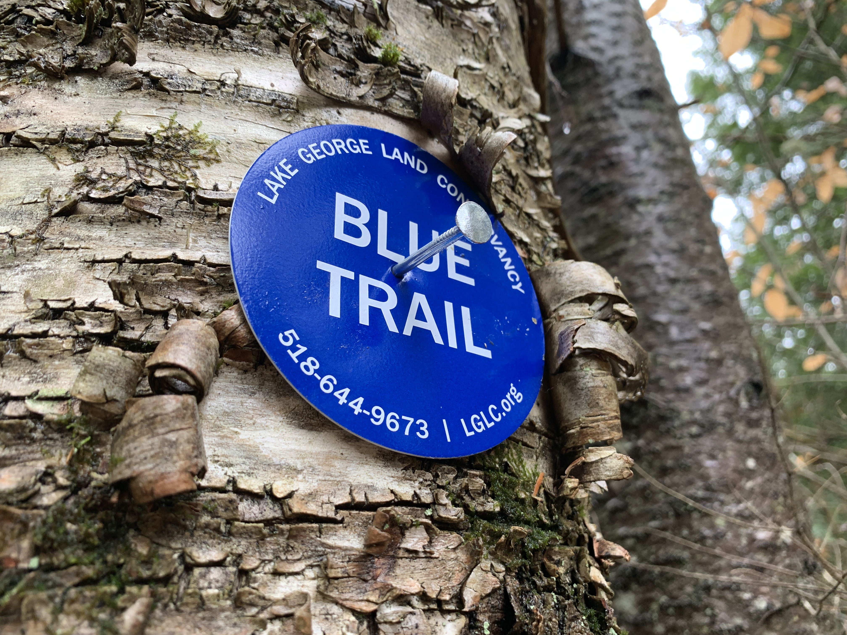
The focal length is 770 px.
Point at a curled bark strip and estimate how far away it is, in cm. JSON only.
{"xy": [351, 79], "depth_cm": 17.8}
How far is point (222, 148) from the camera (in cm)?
15.7
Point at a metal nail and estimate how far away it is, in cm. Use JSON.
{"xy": [462, 228], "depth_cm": 14.9}
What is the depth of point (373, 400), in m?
0.14
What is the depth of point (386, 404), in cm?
14.4
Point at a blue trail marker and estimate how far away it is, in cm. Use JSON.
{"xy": [374, 316], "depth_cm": 15.1}
